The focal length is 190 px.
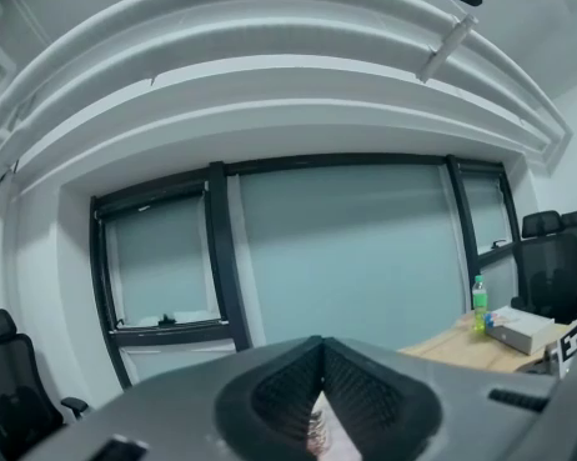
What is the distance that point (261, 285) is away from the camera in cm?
101.9

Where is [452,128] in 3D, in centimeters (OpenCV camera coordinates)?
(101.0, -69.3, 84.8)

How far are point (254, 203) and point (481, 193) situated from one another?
6.157 feet

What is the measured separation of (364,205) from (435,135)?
0.629 m

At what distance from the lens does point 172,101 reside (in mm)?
743

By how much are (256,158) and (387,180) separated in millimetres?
840

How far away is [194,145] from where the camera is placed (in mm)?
813

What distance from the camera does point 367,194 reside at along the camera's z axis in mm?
1106

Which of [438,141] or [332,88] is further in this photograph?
[438,141]

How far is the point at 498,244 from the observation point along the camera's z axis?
39.71 inches

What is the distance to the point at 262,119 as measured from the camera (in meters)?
0.782

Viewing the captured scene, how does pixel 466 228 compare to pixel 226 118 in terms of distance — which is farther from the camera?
pixel 466 228

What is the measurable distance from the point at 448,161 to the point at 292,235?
4.341 feet

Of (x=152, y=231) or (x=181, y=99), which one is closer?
(x=181, y=99)

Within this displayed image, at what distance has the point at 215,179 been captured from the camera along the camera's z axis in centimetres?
99.6

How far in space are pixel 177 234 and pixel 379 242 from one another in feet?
3.901

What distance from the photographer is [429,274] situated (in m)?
1.034

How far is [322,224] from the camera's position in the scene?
3.516 ft

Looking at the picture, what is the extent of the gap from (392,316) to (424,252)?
0.485 metres

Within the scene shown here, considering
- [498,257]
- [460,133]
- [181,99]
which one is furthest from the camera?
[498,257]

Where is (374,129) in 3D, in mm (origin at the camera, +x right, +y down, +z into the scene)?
(415, -526, 834)

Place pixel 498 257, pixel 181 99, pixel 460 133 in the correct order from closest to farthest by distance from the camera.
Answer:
pixel 181 99 < pixel 460 133 < pixel 498 257

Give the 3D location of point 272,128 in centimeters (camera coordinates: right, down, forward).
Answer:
(-7.9, -44.8, 78.7)
